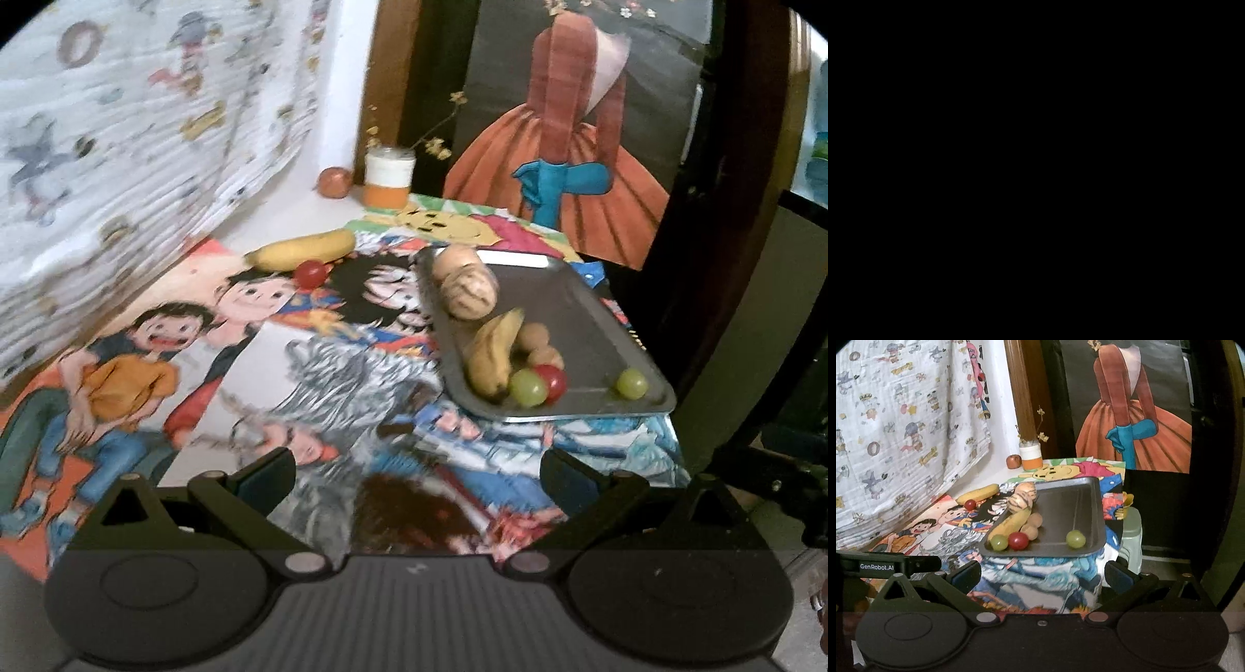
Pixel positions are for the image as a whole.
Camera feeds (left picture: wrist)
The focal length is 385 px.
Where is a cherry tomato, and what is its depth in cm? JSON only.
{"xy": [310, 274], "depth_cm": 34.7}
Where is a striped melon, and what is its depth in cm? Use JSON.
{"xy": [468, 297], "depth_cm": 33.1}
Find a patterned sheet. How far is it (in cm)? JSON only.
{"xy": [129, 129], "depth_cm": 18.3}
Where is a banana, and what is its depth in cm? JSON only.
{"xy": [492, 352], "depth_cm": 27.0}
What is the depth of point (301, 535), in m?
0.157
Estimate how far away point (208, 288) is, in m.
0.330
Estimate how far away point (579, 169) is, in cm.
80.6
